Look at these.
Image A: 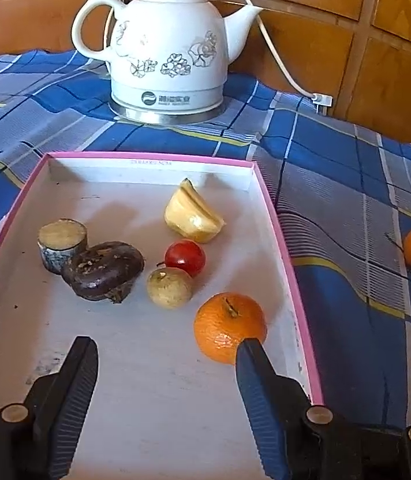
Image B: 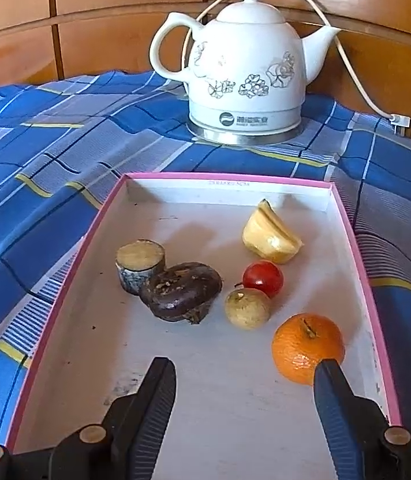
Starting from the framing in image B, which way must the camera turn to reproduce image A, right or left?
Right.
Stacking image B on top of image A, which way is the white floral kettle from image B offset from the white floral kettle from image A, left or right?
Right.
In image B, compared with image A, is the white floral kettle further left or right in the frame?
Right.
